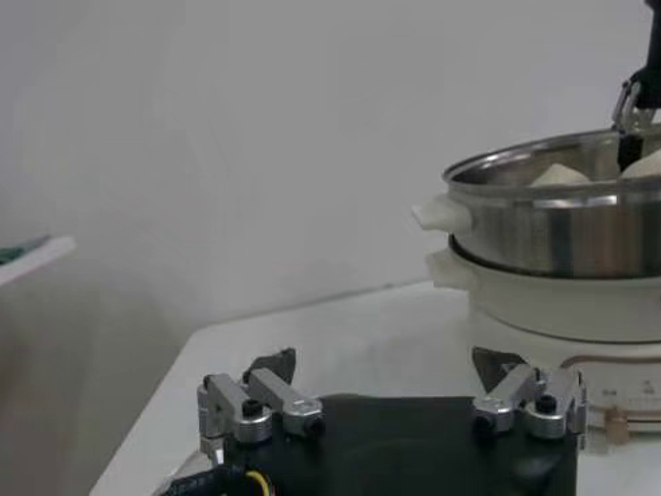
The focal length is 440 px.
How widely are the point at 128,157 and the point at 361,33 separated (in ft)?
1.35

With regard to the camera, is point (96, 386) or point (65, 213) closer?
point (65, 213)

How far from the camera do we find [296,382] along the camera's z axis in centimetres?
54.7

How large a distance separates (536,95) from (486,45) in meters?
0.11

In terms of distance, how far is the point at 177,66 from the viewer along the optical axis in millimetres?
684

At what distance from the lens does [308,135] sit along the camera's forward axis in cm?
70.5

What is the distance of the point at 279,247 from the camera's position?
75.5cm

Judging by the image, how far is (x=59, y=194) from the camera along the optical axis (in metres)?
0.74

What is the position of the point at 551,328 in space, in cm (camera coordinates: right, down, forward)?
(18.3, 6.6, 35.1)

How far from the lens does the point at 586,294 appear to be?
321 millimetres

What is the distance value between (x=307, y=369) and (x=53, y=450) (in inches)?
24.57

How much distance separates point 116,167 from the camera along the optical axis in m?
0.73

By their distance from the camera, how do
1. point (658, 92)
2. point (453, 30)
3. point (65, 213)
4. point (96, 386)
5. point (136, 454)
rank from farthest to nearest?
point (96, 386) > point (65, 213) > point (453, 30) > point (136, 454) > point (658, 92)

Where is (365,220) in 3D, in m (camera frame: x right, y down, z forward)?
(0.060, -0.046, 0.740)

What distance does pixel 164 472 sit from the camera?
445 mm

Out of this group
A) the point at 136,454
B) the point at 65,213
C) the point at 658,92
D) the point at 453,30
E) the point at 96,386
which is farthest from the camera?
the point at 96,386

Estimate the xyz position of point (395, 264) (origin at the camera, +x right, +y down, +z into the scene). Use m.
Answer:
(0.113, 0.029, 0.761)

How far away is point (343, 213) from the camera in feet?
2.42

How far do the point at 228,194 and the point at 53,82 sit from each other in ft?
0.99

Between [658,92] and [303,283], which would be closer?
[658,92]

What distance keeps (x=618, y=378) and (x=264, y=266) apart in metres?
0.56

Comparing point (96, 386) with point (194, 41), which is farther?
point (96, 386)

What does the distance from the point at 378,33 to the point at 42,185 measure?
581 mm
